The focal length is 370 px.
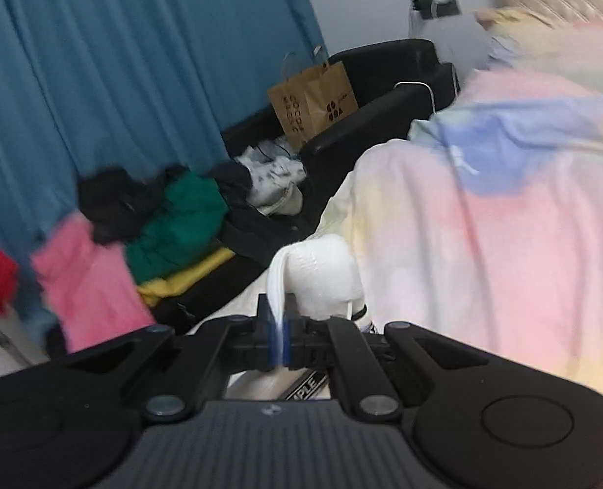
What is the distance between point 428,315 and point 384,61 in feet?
3.825

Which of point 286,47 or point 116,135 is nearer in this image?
point 116,135

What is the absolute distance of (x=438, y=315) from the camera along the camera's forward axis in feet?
1.060

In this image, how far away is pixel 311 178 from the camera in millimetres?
886

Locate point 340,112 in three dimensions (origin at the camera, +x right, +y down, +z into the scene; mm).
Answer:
(146, -477, 1270)

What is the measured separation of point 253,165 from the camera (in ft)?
4.034

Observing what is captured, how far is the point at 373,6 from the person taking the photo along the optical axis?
3.912 feet

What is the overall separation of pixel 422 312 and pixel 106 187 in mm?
1146

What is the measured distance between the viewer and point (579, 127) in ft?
1.371

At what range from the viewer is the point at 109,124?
1203 mm

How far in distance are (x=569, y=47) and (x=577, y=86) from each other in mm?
178

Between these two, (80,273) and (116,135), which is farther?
(116,135)

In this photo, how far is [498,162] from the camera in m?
0.465

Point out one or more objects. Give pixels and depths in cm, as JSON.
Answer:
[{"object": "pastel bed cover", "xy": [488, 263], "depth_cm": 34.4}]

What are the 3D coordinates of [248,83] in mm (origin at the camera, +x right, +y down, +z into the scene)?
(-218, -680, 1428)

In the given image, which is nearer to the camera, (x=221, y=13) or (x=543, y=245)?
(x=543, y=245)

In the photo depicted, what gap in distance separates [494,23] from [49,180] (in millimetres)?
1553

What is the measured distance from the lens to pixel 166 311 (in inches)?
33.28
